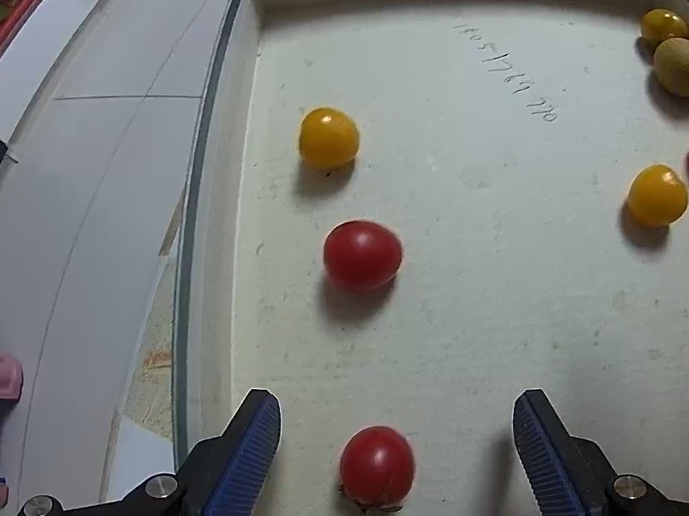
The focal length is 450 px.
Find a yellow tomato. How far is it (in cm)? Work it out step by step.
Location: (328, 138)
Endpoints: (298, 138), (359, 141)
Apparent size = √((359 - 298)² + (141 - 138)²) = 61 px
Actual size ≈ 2.1 cm
Distance = focal length × actual size / apparent size = 450 × 2.1 / 61 = 15.5 cm
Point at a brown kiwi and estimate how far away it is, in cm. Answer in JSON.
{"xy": [680, 67], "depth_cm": 14.7}
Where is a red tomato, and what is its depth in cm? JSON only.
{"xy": [378, 468], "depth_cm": 11.5}
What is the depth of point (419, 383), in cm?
13.8
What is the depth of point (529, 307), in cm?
14.2
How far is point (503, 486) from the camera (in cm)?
12.7
